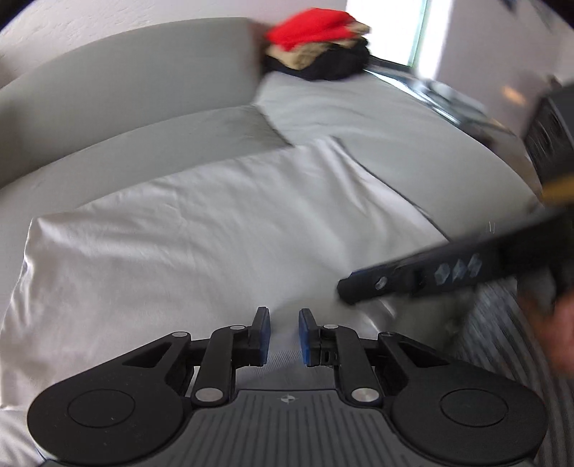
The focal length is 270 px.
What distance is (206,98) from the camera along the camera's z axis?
513 millimetres

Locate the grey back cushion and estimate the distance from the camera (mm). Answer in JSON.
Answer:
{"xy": [126, 72], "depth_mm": 405}

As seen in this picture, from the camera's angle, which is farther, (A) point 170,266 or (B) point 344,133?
(B) point 344,133

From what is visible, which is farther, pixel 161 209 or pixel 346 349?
pixel 161 209

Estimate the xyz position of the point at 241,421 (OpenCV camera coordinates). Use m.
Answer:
(-0.011, 0.037, 0.051)

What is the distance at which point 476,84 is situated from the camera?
1032 millimetres

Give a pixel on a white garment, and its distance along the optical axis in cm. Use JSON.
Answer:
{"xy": [215, 234], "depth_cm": 23.9}

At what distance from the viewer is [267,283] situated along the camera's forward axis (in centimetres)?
19.8

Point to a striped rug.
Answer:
(502, 323)

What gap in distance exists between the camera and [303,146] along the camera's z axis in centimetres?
38.5

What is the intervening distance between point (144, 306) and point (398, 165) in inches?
12.75

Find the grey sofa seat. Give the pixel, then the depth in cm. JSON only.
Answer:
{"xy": [395, 137], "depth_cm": 34.6}

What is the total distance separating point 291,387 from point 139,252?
6.79 inches

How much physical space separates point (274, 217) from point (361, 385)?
0.21m

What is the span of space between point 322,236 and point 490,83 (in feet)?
5.67

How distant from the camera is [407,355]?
0.08 m

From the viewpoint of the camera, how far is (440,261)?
4.27 inches

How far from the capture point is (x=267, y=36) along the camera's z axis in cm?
52.9

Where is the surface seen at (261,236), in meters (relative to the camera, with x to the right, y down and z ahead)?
(-0.027, -0.016, 0.240)

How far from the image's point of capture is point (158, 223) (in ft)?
0.80

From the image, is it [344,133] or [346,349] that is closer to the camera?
[346,349]
